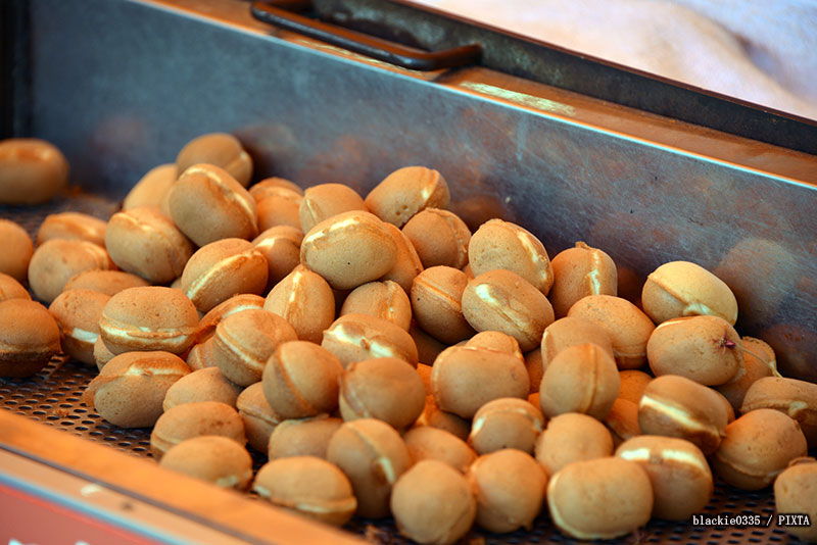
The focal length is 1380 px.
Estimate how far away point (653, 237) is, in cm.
70.5
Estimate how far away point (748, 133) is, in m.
0.696
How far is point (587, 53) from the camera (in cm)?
74.6
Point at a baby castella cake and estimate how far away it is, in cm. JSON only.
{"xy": [134, 387], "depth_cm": 63.5}
